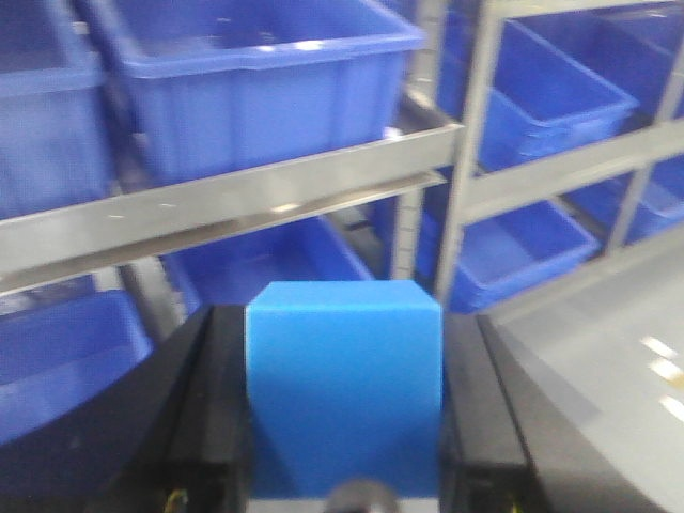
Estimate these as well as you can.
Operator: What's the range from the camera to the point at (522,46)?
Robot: approximately 137.7 centimetres
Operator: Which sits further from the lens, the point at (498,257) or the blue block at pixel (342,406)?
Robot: the point at (498,257)
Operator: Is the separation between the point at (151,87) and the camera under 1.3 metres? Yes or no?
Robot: yes
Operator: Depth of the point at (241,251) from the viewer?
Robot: approximately 127.3 centimetres
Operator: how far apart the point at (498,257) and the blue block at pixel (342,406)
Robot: approximately 150.8 centimetres
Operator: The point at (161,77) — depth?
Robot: approximately 56.0 centimetres
